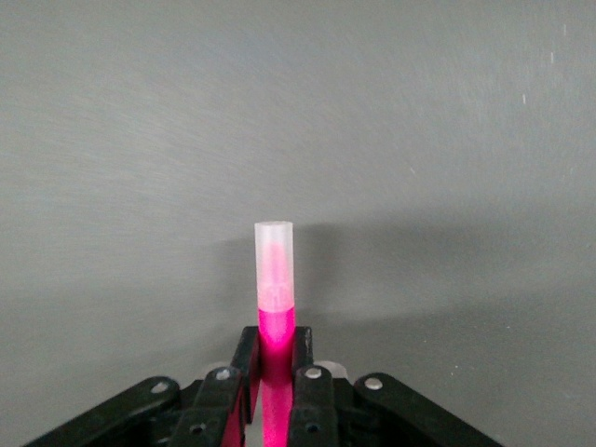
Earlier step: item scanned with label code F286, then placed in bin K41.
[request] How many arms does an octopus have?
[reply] Eight arms
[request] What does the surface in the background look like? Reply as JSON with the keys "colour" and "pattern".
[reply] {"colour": "grey", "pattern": "plain"}
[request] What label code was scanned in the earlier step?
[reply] F286
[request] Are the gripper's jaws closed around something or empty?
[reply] Closed around something
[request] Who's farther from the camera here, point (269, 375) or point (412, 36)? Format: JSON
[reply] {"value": "point (412, 36)"}
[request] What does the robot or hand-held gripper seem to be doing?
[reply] It seems to be holding a pink pen-like object between its jaws.
